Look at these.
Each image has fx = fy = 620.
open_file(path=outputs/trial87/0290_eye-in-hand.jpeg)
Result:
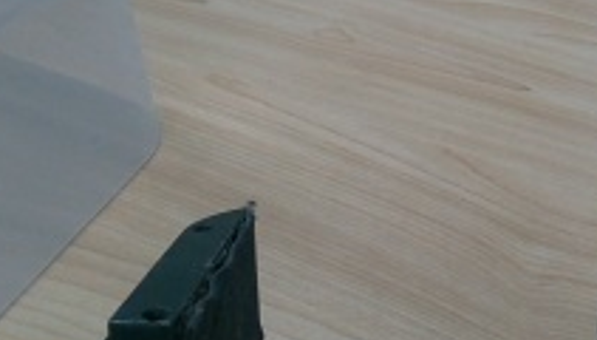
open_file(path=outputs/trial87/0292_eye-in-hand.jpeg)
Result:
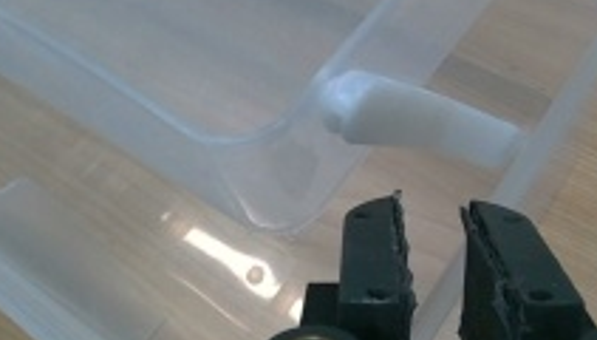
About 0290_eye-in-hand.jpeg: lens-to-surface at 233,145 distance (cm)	27.1
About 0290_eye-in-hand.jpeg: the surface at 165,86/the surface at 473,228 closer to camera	surface at 473,228
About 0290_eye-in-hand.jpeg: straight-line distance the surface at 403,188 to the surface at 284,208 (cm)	4.9
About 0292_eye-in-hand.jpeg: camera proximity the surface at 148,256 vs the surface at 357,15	surface at 148,256
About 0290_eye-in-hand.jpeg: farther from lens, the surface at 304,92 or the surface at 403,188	surface at 304,92
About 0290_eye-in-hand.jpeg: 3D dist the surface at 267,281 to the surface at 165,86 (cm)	12.1
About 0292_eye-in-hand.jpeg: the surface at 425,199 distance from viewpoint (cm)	23.3
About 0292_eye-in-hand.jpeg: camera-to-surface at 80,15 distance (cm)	32.9
